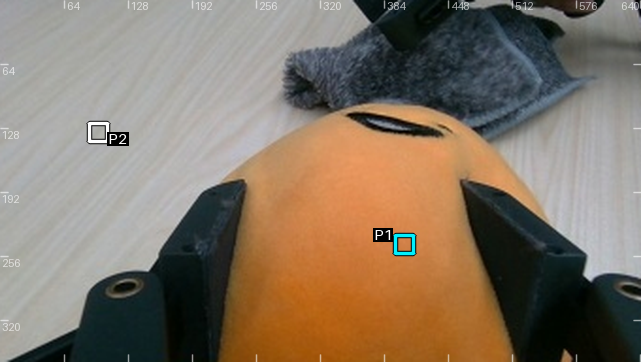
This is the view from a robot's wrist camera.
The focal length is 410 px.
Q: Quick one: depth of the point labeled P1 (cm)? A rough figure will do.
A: 8 centimetres
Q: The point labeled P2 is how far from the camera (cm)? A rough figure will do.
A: 27 centimetres
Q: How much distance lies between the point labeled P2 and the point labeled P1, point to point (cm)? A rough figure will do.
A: 26 centimetres
